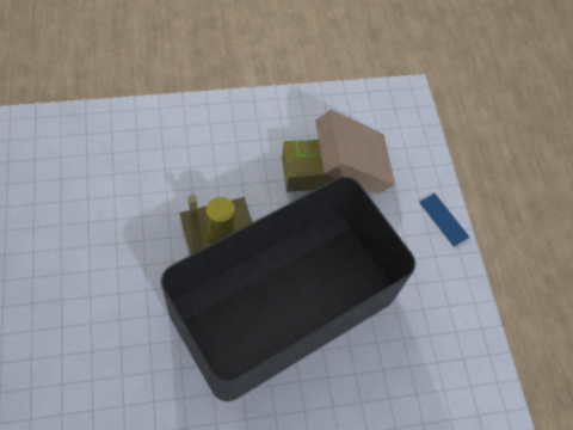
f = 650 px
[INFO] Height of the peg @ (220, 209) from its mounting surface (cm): 5.6 centimetres
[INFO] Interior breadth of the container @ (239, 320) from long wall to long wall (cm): 12.7 centimetres
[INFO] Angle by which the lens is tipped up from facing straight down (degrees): 27 degrees
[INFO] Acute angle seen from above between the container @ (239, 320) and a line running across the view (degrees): 32 degrees
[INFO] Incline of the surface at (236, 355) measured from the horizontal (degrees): 0 degrees
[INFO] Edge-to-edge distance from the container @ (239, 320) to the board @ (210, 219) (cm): 0.9 centimetres
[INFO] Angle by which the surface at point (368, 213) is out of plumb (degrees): 0 degrees
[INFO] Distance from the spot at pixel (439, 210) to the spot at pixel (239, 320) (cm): 28.0 centimetres
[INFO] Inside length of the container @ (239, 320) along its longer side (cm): 23.2 centimetres
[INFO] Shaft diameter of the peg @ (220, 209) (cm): 3.0 centimetres
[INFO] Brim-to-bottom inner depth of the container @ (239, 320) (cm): 9.1 centimetres
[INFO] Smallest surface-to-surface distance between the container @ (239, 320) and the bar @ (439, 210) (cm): 9.3 centimetres
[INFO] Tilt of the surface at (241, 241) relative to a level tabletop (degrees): 90 degrees
